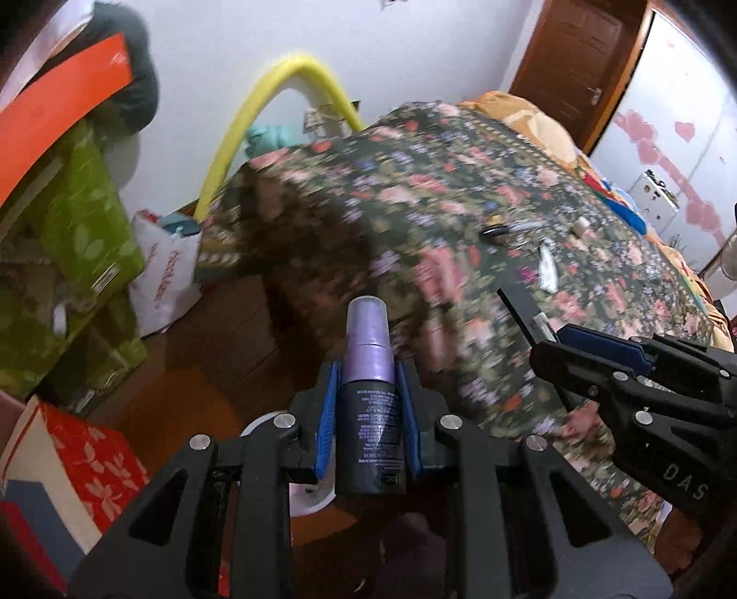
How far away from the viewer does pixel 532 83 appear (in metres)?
1.795

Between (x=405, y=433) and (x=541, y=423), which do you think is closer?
(x=405, y=433)

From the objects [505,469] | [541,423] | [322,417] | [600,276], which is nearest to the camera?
[505,469]

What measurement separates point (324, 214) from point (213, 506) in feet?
0.929

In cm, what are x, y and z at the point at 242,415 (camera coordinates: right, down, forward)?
(-30.2, 28.2, 58.7)

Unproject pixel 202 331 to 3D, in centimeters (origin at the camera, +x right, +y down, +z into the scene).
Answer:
(-45.9, 9.6, 67.8)

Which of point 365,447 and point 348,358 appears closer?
point 365,447

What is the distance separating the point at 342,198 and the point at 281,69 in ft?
2.606

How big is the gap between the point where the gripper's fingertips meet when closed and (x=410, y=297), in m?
0.150

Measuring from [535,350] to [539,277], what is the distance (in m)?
0.272

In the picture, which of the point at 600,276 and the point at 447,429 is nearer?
the point at 447,429

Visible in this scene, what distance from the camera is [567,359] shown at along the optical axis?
0.101 meters

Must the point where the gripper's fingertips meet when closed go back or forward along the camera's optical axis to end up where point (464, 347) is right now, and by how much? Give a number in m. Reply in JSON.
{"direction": "forward", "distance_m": 0.134}

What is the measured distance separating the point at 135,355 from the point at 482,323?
0.793 metres

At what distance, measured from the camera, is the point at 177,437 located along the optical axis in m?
0.507

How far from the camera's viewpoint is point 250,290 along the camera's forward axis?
2.577ft

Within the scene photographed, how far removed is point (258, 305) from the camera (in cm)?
76.2

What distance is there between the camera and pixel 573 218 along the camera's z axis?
454mm

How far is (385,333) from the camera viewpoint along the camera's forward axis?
0.126 meters

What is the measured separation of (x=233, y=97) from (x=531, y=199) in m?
0.900

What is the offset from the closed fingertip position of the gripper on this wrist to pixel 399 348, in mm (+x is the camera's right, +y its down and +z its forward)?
(32, 20, 170)

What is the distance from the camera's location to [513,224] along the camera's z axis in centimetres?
34.6

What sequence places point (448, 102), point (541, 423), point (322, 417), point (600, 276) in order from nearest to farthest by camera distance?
point (322, 417), point (541, 423), point (600, 276), point (448, 102)

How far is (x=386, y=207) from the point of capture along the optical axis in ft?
0.969

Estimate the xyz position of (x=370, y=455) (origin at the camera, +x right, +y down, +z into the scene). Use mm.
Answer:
(0, 53, 85)

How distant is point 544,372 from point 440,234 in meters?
0.201

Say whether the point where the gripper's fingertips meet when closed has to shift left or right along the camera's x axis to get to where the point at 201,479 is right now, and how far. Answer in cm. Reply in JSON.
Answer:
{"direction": "left", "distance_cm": 4.1}
